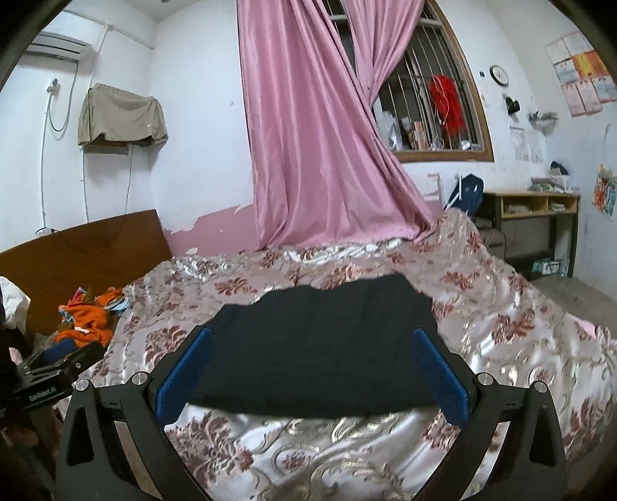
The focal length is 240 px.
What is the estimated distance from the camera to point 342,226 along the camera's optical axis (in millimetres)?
1457

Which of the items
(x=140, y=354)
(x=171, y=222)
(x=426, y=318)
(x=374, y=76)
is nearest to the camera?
(x=426, y=318)

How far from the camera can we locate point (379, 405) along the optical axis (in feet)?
0.84

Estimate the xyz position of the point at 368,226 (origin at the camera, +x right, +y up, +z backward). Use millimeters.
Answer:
(347, 206, -1410)

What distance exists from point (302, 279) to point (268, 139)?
3.071ft

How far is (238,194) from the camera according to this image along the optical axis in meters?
1.54

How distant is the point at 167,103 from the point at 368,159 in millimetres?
1707

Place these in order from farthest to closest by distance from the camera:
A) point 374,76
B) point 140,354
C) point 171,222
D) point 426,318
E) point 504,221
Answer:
point 171,222 > point 374,76 > point 504,221 > point 140,354 > point 426,318

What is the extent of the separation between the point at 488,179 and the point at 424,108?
69.1cm

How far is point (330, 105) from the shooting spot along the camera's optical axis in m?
1.21

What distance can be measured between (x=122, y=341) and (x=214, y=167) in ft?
4.42

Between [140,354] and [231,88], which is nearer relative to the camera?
[140,354]

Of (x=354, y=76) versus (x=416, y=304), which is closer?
(x=416, y=304)

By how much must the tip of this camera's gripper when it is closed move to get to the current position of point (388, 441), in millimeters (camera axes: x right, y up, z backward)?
(96, -193, -97)

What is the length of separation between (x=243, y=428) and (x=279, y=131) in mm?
1499

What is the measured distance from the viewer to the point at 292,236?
1.50 meters

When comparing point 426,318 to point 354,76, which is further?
point 354,76

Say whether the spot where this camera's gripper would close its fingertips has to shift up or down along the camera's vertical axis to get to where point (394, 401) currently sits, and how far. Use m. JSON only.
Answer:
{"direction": "down", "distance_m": 0.142}

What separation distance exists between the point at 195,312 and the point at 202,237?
46.02 inches

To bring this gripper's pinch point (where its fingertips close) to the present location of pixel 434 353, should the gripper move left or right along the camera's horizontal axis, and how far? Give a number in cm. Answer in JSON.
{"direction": "right", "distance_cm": 4.9}

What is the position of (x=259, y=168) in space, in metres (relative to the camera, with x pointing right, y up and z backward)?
(-0.315, 0.558, -1.343)

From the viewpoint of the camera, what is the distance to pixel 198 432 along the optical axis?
0.29 m

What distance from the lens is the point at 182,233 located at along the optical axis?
66.31 inches

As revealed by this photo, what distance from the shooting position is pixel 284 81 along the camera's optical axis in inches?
46.77

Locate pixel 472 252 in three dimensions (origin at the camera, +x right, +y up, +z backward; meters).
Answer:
(0.711, 0.036, -0.878)

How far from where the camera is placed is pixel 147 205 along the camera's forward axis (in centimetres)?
153.3

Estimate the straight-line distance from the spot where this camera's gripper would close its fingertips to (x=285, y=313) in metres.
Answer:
0.32
